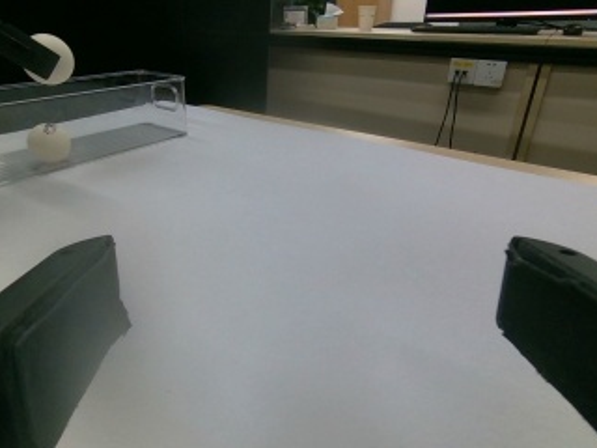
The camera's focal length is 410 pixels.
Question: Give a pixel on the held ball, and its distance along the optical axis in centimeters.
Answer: (66, 60), 32.0 centimeters

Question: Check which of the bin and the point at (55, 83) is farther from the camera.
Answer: bin

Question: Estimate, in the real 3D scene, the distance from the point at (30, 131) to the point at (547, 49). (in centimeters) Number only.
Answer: 146.3

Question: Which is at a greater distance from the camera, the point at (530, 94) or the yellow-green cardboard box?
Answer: not found

